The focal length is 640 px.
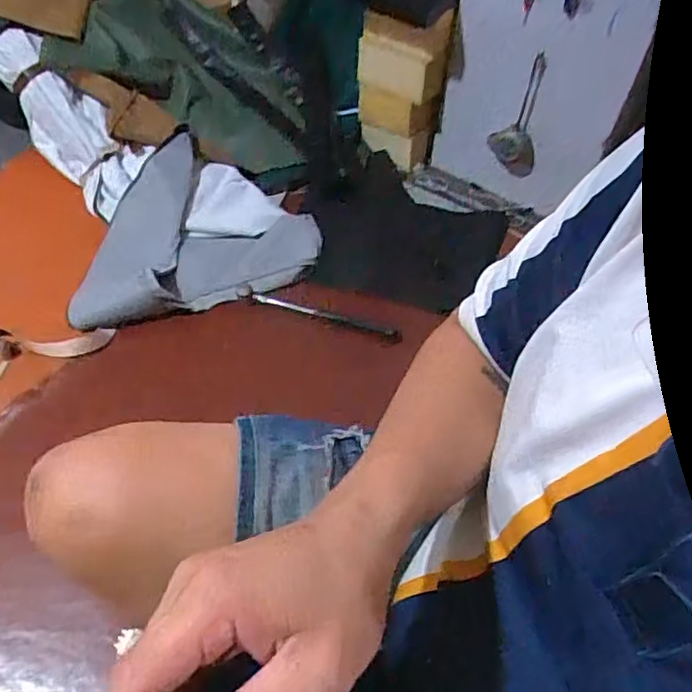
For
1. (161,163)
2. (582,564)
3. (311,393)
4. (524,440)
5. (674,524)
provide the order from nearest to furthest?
(674,524) < (582,564) < (524,440) < (311,393) < (161,163)

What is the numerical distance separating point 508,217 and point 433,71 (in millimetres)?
291

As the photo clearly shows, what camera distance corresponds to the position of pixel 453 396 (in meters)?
0.418

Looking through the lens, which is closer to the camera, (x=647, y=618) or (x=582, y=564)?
(x=647, y=618)

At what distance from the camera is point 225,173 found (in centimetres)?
120.6

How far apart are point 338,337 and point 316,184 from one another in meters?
0.357

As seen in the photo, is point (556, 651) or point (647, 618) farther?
point (556, 651)

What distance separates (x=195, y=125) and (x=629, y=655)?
3.612 ft

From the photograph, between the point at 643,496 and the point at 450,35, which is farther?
the point at 450,35

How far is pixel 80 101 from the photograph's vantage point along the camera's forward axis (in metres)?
1.174

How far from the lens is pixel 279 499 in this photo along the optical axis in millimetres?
449

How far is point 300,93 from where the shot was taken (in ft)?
4.170

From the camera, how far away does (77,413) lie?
939mm

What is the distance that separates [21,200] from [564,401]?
1255 millimetres

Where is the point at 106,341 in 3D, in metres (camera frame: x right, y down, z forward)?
(-0.381, -0.007, 1.019)

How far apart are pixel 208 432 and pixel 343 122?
2.955 feet

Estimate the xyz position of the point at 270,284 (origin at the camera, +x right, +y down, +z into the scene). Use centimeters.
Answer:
(-12.7, -10.3, 108.0)

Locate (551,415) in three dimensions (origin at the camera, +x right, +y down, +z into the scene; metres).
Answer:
(0.105, 0.035, 0.328)

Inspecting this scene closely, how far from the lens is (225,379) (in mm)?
998

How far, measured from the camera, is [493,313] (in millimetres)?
422

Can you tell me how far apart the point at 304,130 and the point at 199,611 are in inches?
45.68

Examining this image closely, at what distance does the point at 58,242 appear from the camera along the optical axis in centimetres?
135.4

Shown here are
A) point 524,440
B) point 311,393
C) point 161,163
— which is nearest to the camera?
point 524,440
